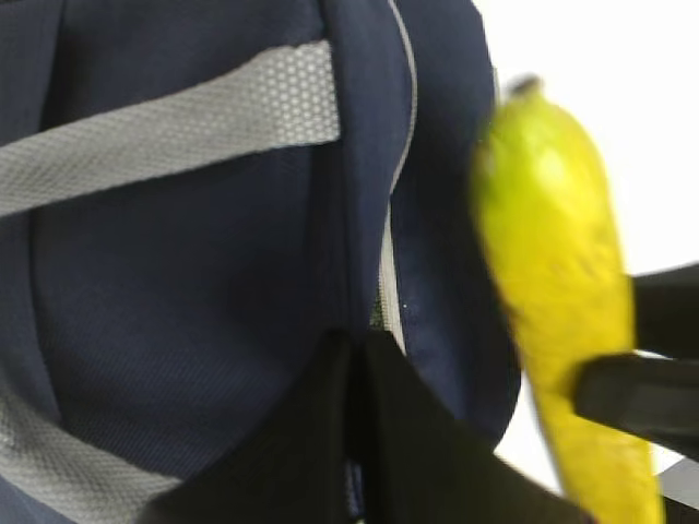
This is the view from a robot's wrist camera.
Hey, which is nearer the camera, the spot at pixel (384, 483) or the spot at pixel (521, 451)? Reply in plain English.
Going with the spot at pixel (384, 483).
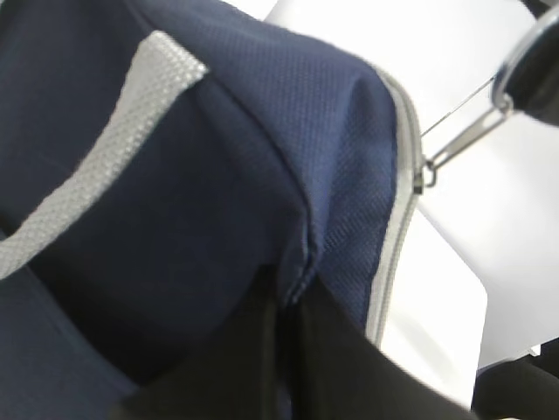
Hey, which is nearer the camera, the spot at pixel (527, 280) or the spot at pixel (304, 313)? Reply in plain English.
Going with the spot at pixel (304, 313).
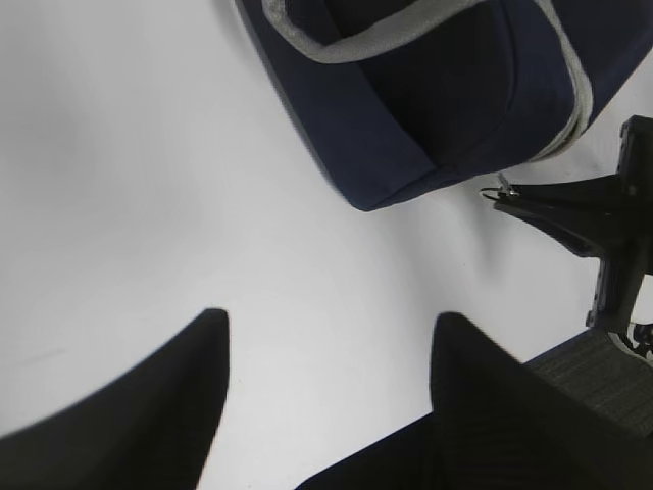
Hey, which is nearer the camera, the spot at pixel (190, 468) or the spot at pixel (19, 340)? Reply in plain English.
Going with the spot at pixel (190, 468).
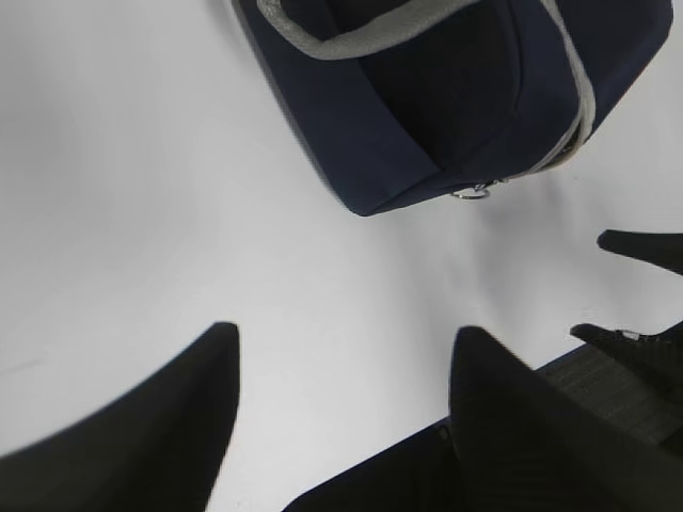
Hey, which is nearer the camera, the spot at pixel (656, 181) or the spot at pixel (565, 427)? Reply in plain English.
Going with the spot at pixel (565, 427).
